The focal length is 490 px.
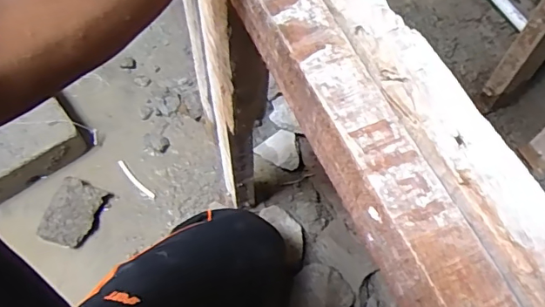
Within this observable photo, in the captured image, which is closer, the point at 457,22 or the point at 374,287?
the point at 374,287

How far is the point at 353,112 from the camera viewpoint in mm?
280

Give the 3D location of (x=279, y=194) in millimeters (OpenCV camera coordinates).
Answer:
(14, 80, 950)

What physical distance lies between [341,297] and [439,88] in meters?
0.61

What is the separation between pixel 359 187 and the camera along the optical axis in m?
0.28

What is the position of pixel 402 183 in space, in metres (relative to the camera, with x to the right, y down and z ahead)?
(0.069, 0.016, 0.259)

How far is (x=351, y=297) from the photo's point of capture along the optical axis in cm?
82.4

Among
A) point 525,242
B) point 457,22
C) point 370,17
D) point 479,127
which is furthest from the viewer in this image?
point 457,22

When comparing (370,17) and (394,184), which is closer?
(394,184)

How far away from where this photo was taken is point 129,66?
110.7 centimetres

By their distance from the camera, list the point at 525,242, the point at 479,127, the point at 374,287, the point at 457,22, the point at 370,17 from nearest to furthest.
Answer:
the point at 525,242 < the point at 479,127 < the point at 370,17 < the point at 374,287 < the point at 457,22

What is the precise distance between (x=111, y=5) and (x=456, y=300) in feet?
0.74

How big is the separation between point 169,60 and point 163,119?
0.544ft

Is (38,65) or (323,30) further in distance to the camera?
(323,30)

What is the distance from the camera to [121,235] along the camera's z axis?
0.93 metres

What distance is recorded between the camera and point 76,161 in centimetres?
99.5

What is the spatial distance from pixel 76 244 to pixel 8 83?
72.3cm

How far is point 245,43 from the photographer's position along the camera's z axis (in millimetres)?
453

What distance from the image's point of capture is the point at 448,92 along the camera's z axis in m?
0.28

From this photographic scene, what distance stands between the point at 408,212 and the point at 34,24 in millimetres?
208

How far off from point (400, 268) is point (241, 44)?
27.0 centimetres

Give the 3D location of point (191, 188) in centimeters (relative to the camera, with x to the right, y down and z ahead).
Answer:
(-16.0, 6.9, 96.7)

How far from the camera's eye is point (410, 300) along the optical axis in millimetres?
267
